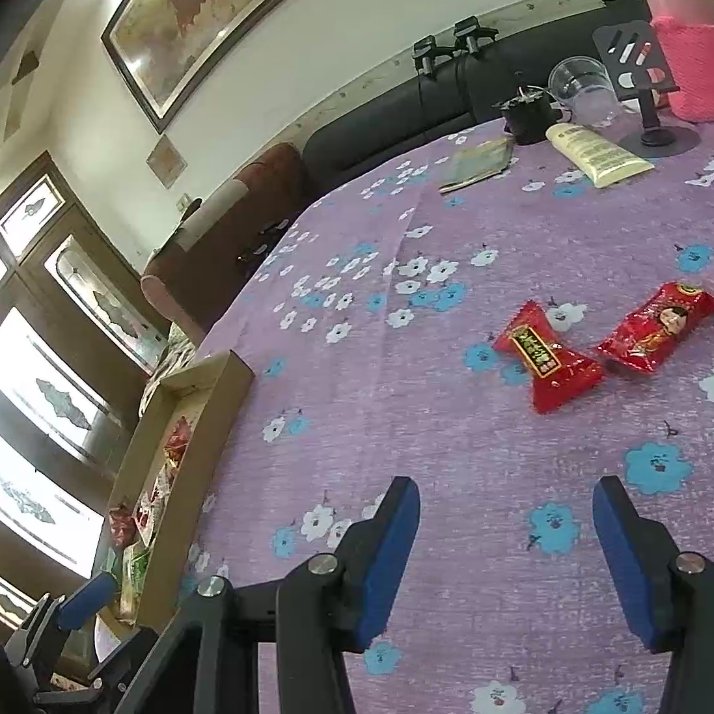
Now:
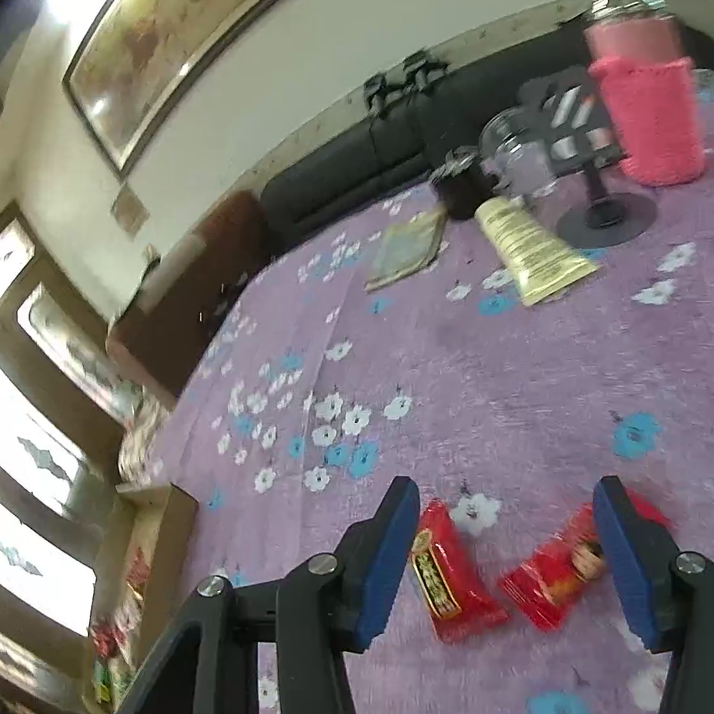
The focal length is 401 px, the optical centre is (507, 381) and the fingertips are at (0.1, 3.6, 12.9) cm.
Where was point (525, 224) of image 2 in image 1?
[593, 137]
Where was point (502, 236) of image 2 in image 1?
[573, 145]
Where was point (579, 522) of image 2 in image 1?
[661, 295]
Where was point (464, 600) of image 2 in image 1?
[563, 357]
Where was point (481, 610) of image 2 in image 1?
[577, 367]
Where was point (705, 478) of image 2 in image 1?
out of view
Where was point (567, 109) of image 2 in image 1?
[629, 53]
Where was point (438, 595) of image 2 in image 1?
[539, 356]
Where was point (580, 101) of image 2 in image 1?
[640, 48]
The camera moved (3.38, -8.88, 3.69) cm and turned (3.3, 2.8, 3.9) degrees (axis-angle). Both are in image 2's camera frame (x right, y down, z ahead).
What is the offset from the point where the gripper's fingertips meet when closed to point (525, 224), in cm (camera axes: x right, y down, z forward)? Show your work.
Match in image 1: (593, 137)
Lens distortion: too large to triangulate
Depth by eye ≈ 28.9 cm
Right of the camera ≈ 1.4 cm
Down from the camera ≈ -11.9 cm
From the fingertips = (right, down, depth) - fingertips = (1.4, -11.9, 28.9) - (0.1, 3.6, 12.9) = (1.3, -15.5, 16.0) cm
Between the fingers? no
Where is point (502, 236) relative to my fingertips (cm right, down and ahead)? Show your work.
Match in image 1: (573, 145)
Lens distortion: too large to triangulate
Depth by eye ≈ 29.3 cm
Right of the camera ≈ -0.4 cm
Down from the camera ≈ -11.1 cm
From the fingertips = (right, down, depth) - fingertips = (-0.4, -11.1, 29.3) - (0.1, 3.6, 12.9) = (-0.5, -14.7, 16.4) cm
Between the fingers? no
